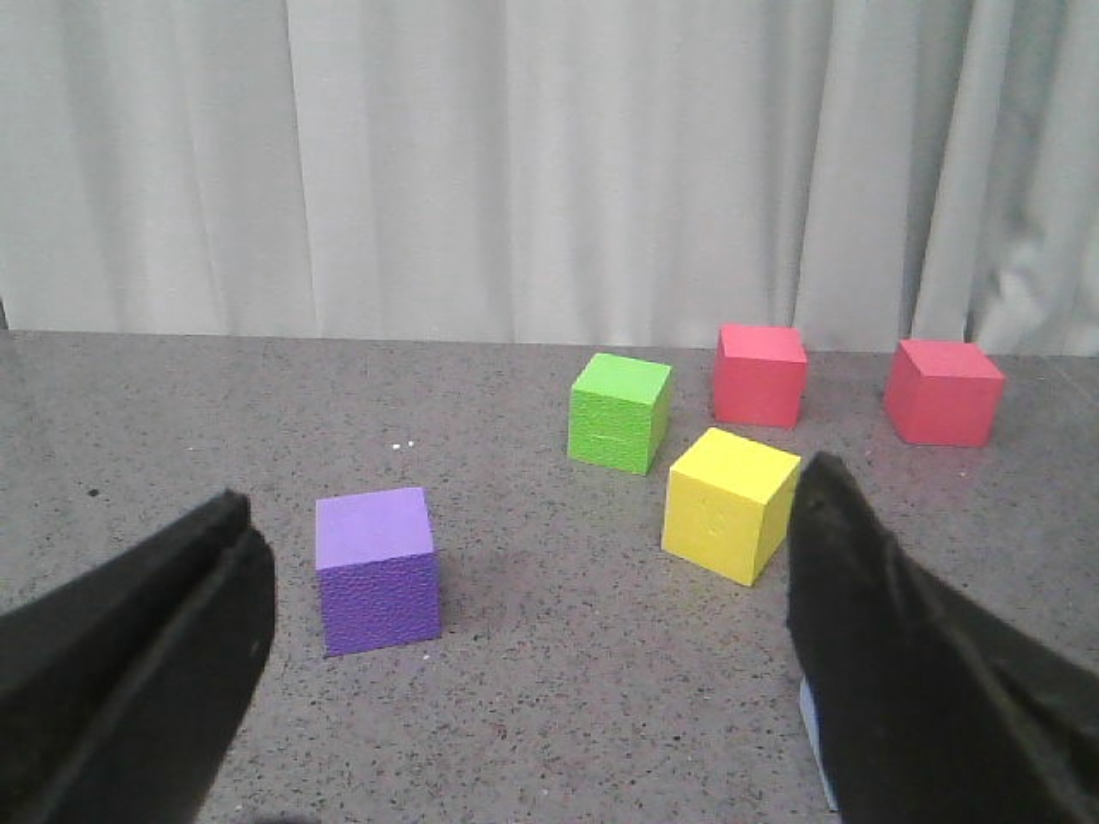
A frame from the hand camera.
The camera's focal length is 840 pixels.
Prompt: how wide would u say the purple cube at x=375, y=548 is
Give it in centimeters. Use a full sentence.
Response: A gripper closing on the purple cube at x=375, y=548 needs an opening of about 6.0 cm.

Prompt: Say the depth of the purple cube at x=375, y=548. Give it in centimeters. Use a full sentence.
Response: The camera is separated from the purple cube at x=375, y=548 by 43.7 cm.

